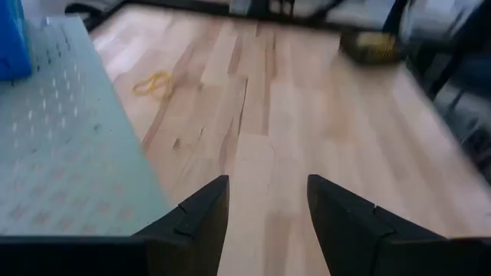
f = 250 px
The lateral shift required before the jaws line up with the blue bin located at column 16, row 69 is 0.168 metres to the left.
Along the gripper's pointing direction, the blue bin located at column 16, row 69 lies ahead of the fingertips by 0.077 metres.
